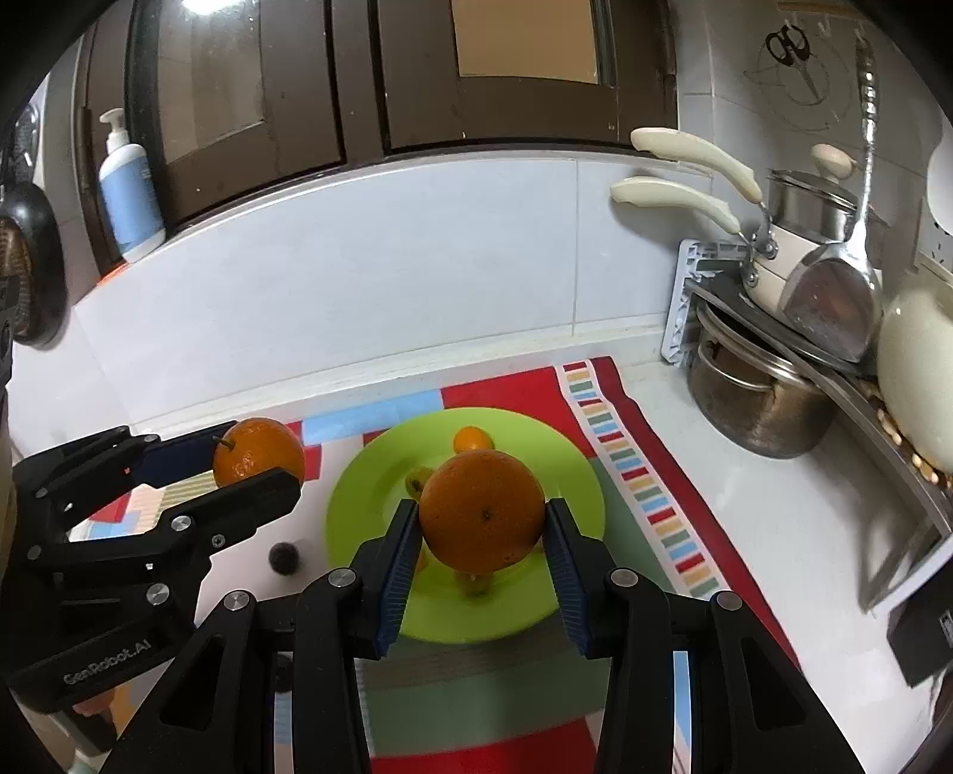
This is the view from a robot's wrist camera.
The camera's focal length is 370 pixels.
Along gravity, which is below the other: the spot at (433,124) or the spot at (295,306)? the spot at (295,306)
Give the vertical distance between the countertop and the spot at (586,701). 0.000 m
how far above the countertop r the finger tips 0.140 m
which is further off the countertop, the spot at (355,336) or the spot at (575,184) the spot at (575,184)
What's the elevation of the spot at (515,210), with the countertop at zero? 0.192 m
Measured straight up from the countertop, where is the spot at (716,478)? 0.000 m
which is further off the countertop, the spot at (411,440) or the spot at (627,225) the spot at (627,225)
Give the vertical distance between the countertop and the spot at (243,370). 0.083 m
